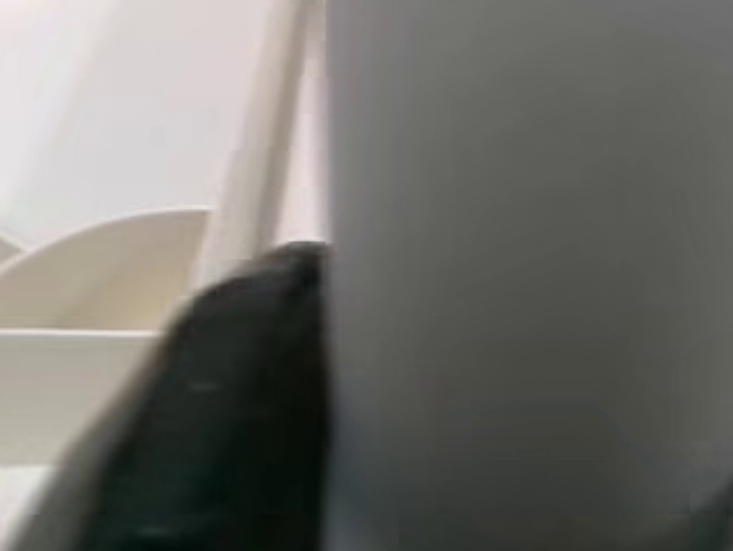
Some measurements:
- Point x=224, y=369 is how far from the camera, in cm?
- Point x=224, y=369 sits about 6.8 cm away.
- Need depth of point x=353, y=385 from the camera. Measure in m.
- The camera is 0.067 m from point x=353, y=385.
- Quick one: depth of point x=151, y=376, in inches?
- Around 2.7 in.
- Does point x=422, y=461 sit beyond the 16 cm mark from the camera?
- No
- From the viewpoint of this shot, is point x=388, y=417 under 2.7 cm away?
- No
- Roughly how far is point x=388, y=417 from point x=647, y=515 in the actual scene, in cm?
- 1.9 cm or so.
